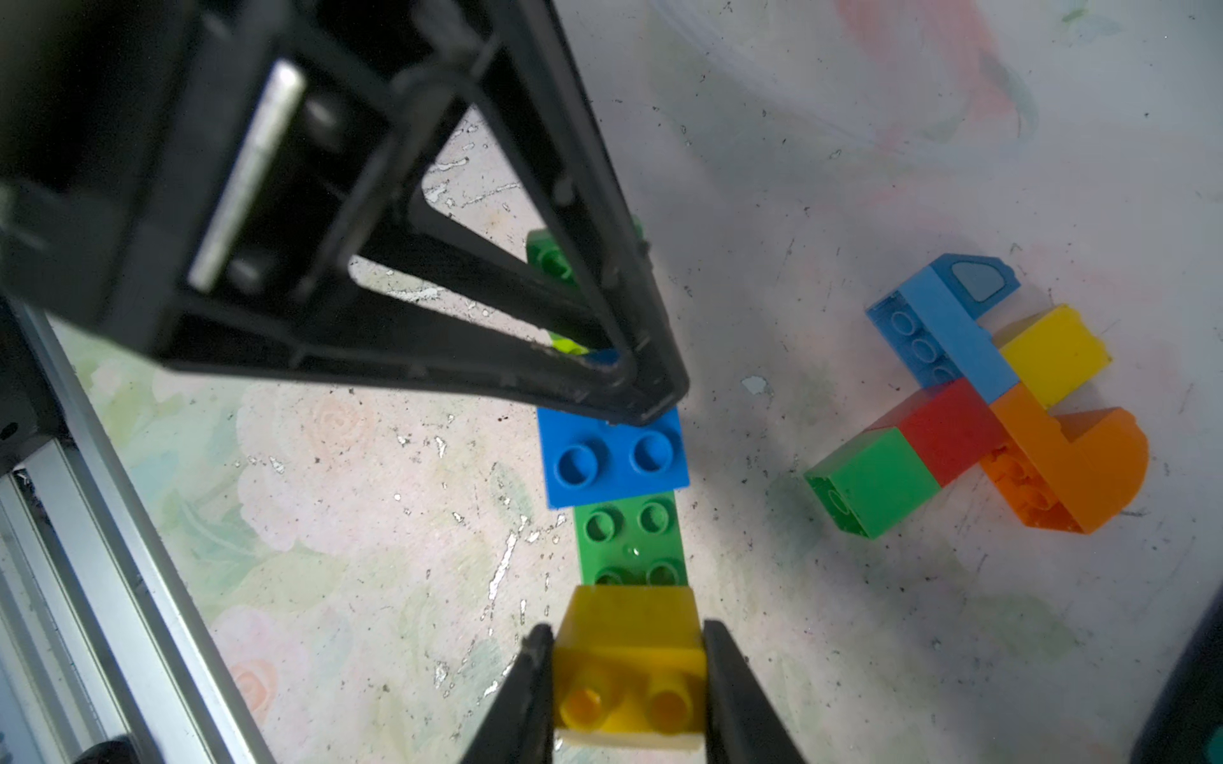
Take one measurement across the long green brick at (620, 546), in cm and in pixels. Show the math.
True size: about 2.6 cm
Edge pixels: (578, 552), (681, 538)
Size in the image = sqrt((681 - 578)^2 + (552 - 538)^2) = 104 px
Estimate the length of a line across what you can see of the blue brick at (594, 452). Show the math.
True size: about 3.1 cm
Edge pixels: (543, 459), (682, 442)
Size in the image = sqrt((682 - 543)^2 + (459 - 442)^2) = 140 px
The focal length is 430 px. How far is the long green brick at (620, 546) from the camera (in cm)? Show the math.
Depth = focal length * true size / size in the image = 430 * 2.6 / 104 = 10.8 cm
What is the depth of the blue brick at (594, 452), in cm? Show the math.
Depth = focal length * true size / size in the image = 430 * 3.1 / 140 = 9.5 cm
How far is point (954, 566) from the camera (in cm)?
21.7
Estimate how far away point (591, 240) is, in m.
0.063
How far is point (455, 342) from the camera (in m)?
0.072
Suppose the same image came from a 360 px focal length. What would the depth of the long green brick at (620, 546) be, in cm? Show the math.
Depth = focal length * true size / size in the image = 360 * 2.6 / 104 = 9.0 cm
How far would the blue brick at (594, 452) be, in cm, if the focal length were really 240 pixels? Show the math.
Depth = focal length * true size / size in the image = 240 * 3.1 / 140 = 5.3 cm
